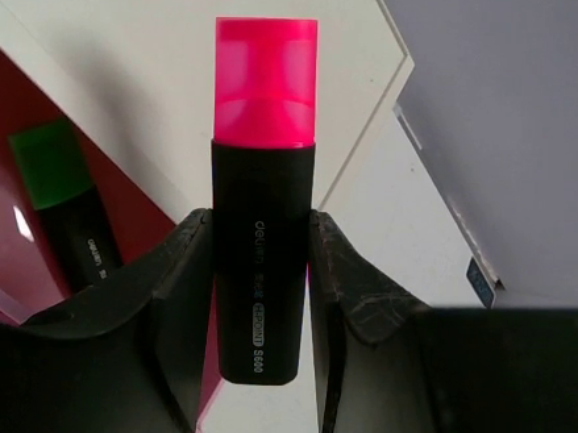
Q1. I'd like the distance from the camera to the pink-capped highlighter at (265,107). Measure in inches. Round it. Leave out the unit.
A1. 5

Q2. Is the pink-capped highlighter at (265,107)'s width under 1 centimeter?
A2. Nope

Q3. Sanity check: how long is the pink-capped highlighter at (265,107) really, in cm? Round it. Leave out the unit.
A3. 10

